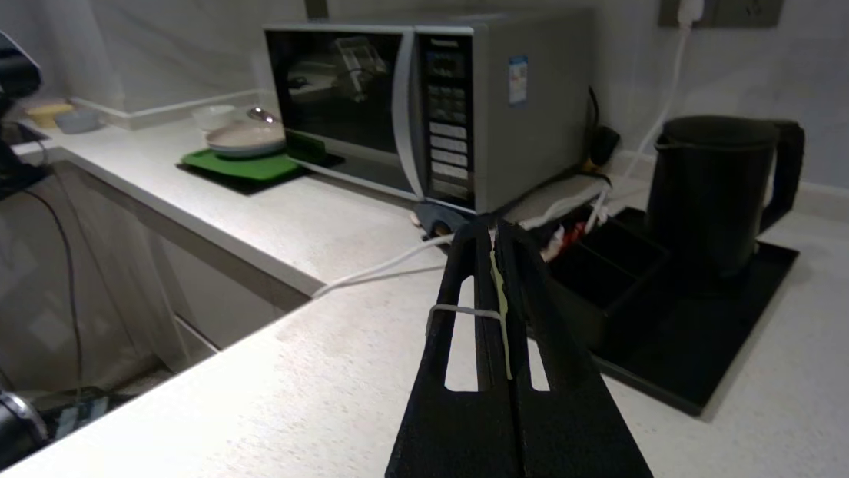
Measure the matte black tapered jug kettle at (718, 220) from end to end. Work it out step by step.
Real size ≈ 18.6 cm
Endpoints: (710, 281), (734, 117)
Size in the image = √((734 − 710)² + (281 − 117)²) = 166 px
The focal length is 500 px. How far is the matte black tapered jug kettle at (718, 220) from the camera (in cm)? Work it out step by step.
Depth = focal length × real size ÷ size in the image = 500 × 18.6 ÷ 166 = 56.0 cm
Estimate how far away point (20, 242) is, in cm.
135.0
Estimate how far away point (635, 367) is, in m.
0.483
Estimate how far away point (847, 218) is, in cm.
73.6
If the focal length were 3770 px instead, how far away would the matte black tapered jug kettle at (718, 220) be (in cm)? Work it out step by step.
Depth = focal length × real size ÷ size in the image = 3770 × 18.6 ÷ 166 = 422.4 cm
